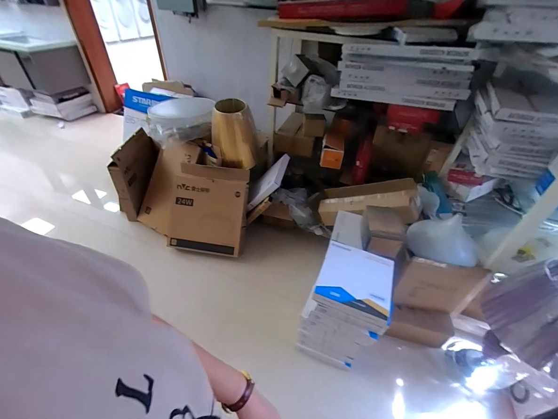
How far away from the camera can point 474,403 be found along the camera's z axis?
3.744ft

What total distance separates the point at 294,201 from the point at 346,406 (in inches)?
41.80

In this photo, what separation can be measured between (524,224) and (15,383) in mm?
1279

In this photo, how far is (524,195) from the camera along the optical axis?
1307 millimetres

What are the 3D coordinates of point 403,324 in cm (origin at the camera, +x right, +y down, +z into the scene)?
(59.5, 54.8, 125.5)

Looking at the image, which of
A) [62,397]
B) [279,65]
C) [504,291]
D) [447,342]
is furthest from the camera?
[279,65]

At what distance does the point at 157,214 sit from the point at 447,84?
1723 millimetres

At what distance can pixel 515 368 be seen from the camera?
96.2 cm

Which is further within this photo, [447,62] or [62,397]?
[447,62]

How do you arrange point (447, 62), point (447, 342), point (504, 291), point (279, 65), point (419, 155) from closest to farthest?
point (504, 291) < point (447, 62) < point (447, 342) < point (419, 155) < point (279, 65)

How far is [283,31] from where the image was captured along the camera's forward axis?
1.39 meters

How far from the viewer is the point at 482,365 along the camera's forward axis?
45.91 inches

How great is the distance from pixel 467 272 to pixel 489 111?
2.115 feet

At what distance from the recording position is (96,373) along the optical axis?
0.609 ft

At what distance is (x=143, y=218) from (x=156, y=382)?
1.70 meters

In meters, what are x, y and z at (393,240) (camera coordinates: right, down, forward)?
(0.441, 0.119, 1.019)

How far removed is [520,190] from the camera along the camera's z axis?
1.30m

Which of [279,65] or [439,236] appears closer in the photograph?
[439,236]

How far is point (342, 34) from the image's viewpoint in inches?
50.11

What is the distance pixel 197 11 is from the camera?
161.7 centimetres

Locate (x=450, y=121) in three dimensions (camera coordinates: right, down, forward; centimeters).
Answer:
(94.4, -48.7, 145.5)

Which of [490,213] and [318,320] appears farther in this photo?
[490,213]

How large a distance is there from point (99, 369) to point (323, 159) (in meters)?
1.58
